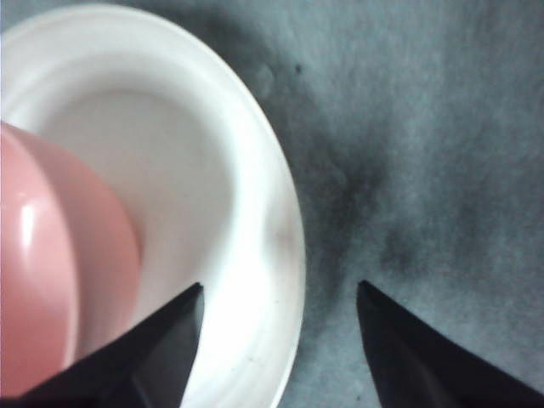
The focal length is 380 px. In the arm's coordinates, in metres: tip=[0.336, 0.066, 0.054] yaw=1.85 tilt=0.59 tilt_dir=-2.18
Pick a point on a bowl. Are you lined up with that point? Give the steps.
Bowl: at (51, 281)
Spot straight below the gripper: (294, 290)
Gap right in the image ≈ -0.124 m
Gap up in the image ≈ -0.006 m (measured in the arm's xy plane; from this camera angle, the point appears above the landing spot)
Image right, in the arm's axes = (cos(yaw), sin(yaw)) = (cos(1.85), sin(1.85)) = (-0.276, 0.961)
Image up, in the arm's axes = (-sin(yaw), cos(yaw)) = (-0.961, -0.276)
Move = gap right × image right + gap up × image up = -0.124 × (-0.276, 0.961) + (-0.006) × (-0.961, -0.276) = (0.040, -0.118) m
Goal = tip + move = (0.336, 0.066) + (0.040, -0.118) = (0.376, -0.052) m
Length of the move = √(0.040² + (-0.118)²) = 0.125 m
Lined up (within 0.02 m)? 0.125 ≥ 0.02, so no
